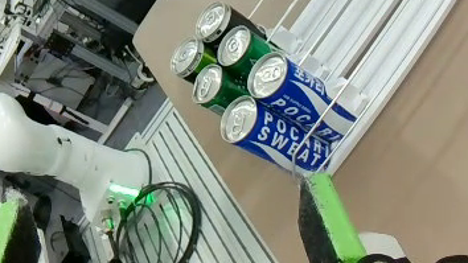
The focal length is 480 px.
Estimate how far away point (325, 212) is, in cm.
11.4
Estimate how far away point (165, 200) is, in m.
0.99
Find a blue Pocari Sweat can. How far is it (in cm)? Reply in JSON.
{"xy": [282, 86], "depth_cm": 46.8}
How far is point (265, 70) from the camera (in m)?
0.49
